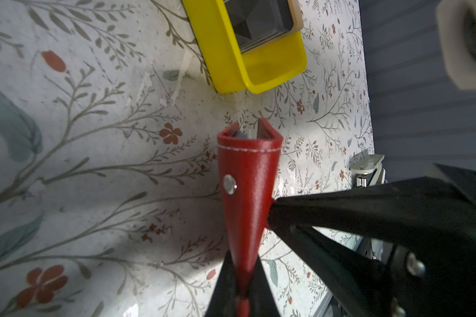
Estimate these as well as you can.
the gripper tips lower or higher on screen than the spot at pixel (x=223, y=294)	Higher.
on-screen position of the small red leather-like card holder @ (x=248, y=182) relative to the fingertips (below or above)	Above.
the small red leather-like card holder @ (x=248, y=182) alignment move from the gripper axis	0 inches right and 2 inches up.
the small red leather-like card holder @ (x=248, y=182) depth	3 inches.
